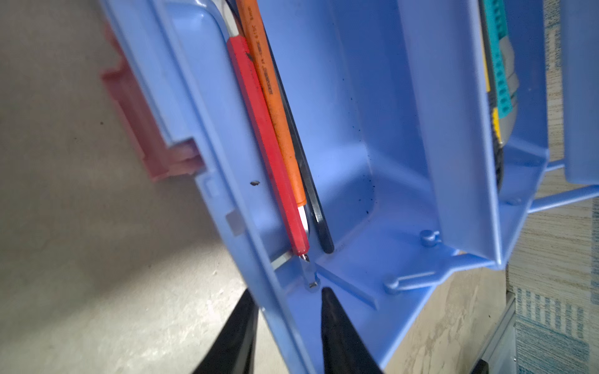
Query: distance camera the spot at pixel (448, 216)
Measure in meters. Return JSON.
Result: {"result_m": 0.111}
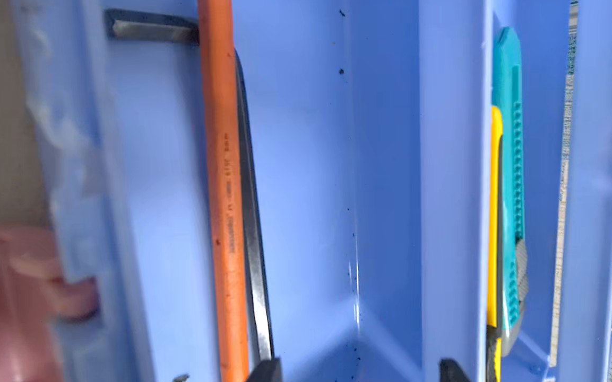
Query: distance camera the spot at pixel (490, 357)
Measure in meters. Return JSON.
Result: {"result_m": 0.143}
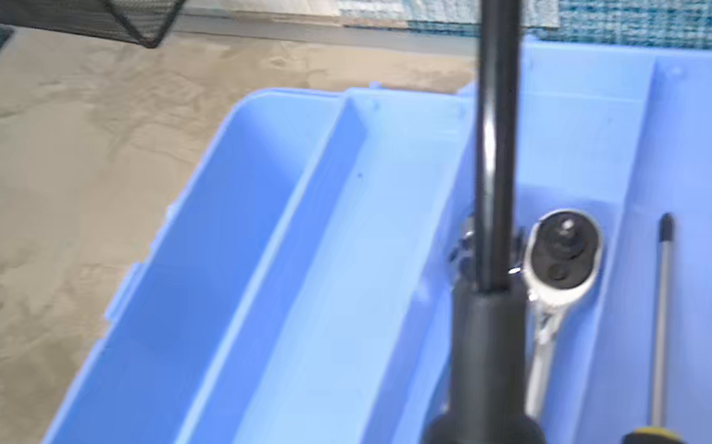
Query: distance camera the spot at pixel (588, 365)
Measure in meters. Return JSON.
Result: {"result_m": 0.138}
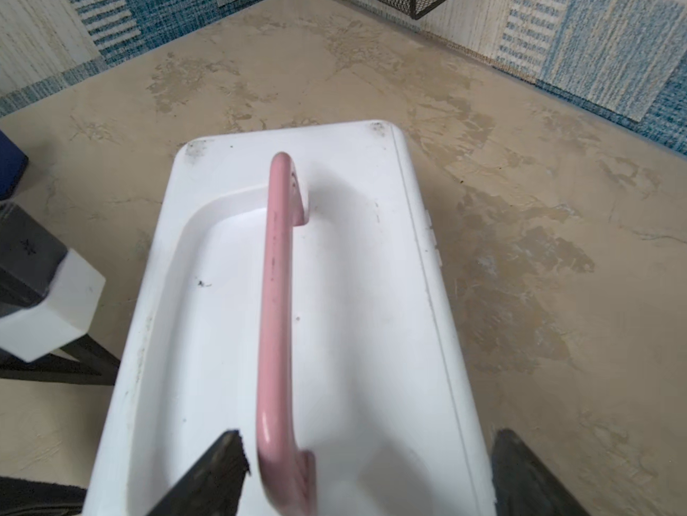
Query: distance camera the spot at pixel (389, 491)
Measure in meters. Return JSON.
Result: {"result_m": 0.121}
